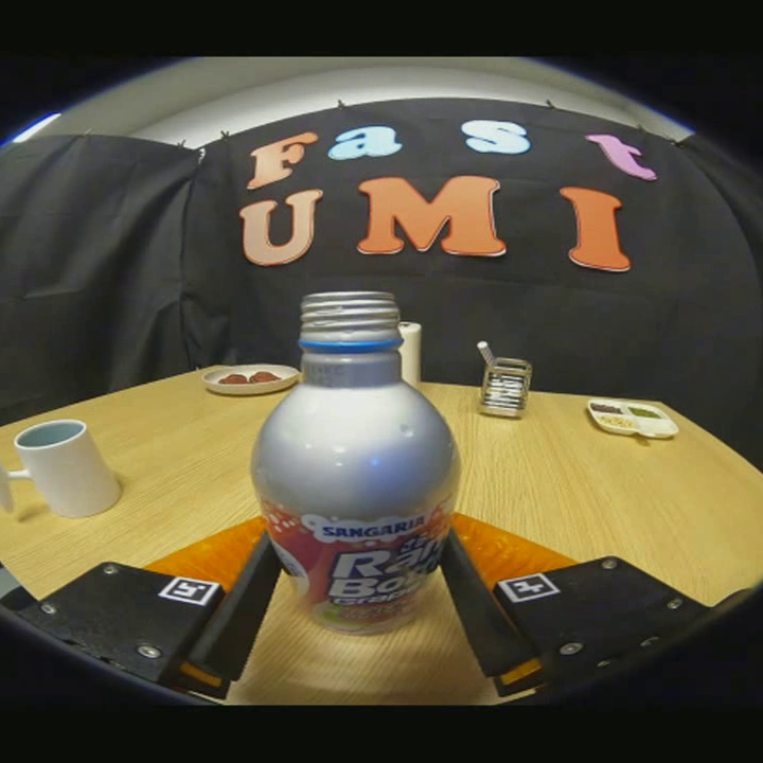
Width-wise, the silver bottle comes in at 0.06 meters.
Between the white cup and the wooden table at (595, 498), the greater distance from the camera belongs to the wooden table.
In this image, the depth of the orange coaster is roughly 0.10 meters.
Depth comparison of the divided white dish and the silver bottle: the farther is the divided white dish.
